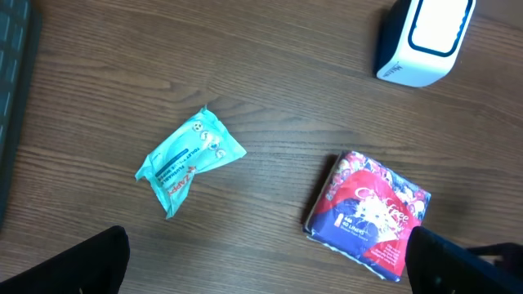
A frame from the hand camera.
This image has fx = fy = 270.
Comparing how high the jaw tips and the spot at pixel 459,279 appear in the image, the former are higher.
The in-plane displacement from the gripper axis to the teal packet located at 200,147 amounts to 7.6 cm to the left and 7.2 cm down.
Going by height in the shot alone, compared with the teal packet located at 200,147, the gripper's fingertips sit lower.
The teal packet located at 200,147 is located 24.7 cm from the end effector's fingertips.
